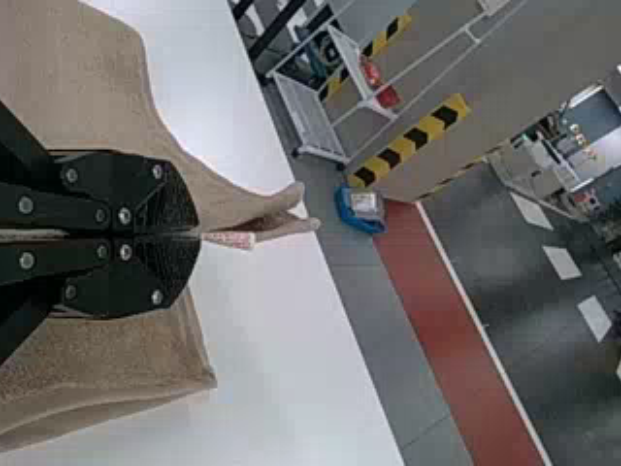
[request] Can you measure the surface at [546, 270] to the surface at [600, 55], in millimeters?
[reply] 3954
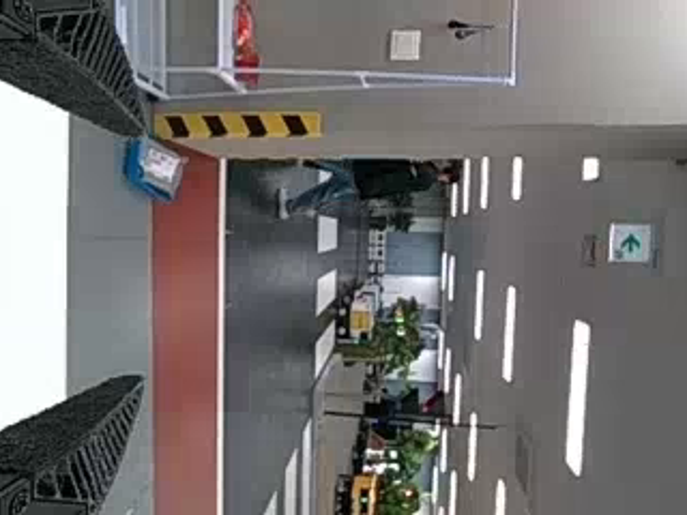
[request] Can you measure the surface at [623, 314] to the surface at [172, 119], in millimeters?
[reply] 3135
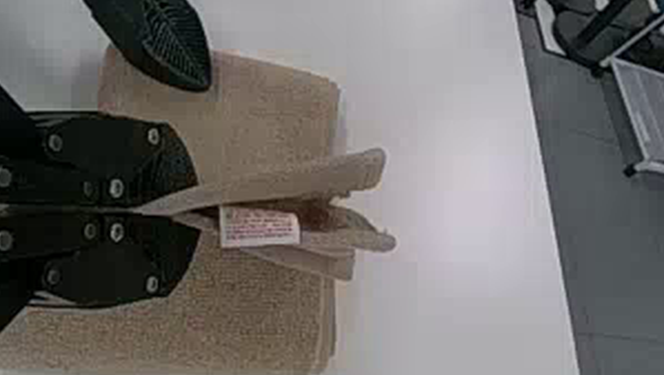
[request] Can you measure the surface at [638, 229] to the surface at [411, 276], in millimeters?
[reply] 1670
